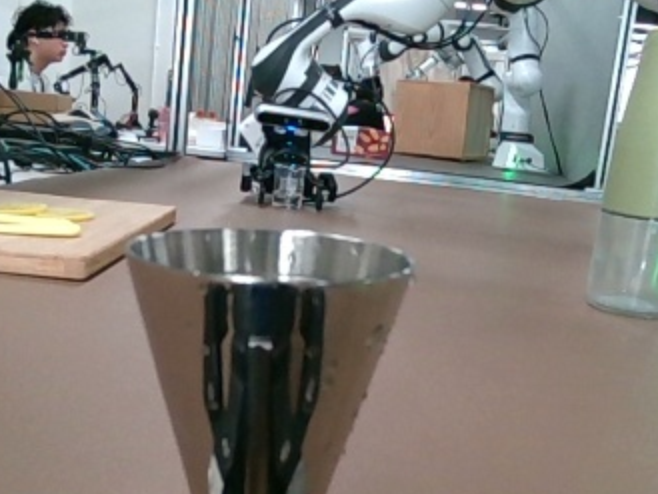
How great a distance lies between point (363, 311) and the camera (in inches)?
4.50

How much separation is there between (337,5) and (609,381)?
2.798ft

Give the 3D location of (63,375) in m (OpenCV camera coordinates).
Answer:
(-0.131, 0.063, 0.373)

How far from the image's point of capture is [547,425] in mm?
382

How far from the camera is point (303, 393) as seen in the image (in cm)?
11.3

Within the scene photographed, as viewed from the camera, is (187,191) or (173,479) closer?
(173,479)

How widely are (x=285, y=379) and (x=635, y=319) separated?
23.24 inches

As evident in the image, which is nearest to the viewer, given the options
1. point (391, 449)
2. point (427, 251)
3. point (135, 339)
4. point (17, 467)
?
point (17, 467)

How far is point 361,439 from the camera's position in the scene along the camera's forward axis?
33.9 cm

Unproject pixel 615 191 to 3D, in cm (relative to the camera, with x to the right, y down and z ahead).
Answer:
(24.0, -4.7, 66.1)

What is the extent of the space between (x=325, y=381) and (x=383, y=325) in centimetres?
1.3

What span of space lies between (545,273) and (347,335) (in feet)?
2.42

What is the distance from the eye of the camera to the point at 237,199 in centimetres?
118.5

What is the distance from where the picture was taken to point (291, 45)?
1133mm

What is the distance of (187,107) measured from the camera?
2.01 m

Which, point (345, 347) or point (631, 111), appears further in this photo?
point (631, 111)

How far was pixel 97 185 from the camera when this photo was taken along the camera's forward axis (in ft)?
3.86

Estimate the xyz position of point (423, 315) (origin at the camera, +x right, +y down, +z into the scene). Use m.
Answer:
(0.069, 0.051, 0.577)

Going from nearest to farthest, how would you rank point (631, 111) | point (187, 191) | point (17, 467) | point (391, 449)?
point (17, 467) → point (391, 449) → point (631, 111) → point (187, 191)

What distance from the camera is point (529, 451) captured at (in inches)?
13.61

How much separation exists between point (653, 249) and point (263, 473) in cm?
59.3

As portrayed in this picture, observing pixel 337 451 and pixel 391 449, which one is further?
pixel 391 449

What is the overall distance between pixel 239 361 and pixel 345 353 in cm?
1.6
